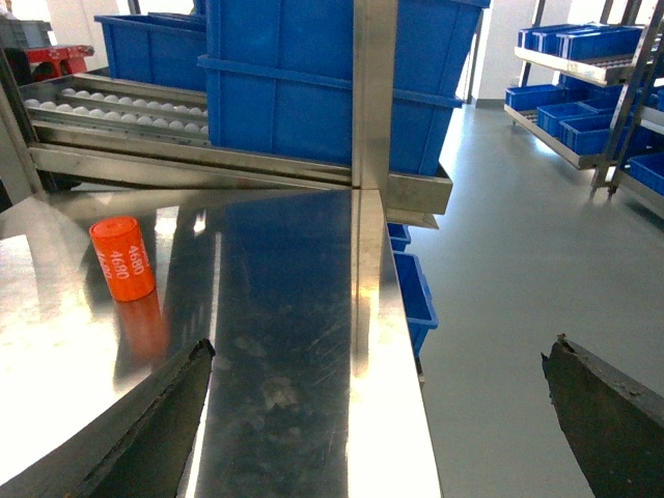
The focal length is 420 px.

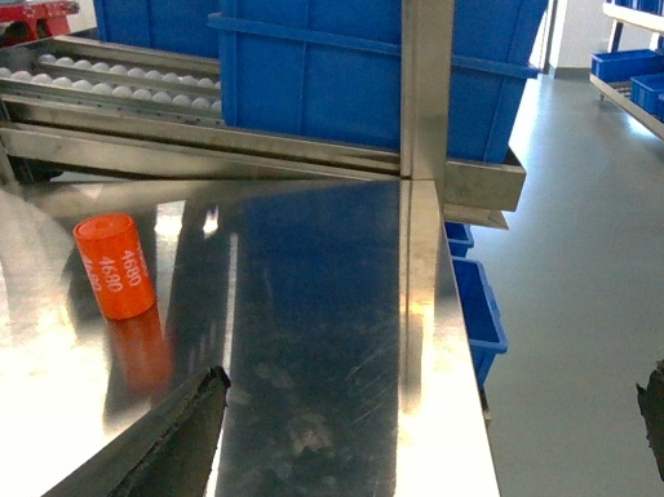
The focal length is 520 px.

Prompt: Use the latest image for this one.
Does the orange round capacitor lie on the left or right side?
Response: left

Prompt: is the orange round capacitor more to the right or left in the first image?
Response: left

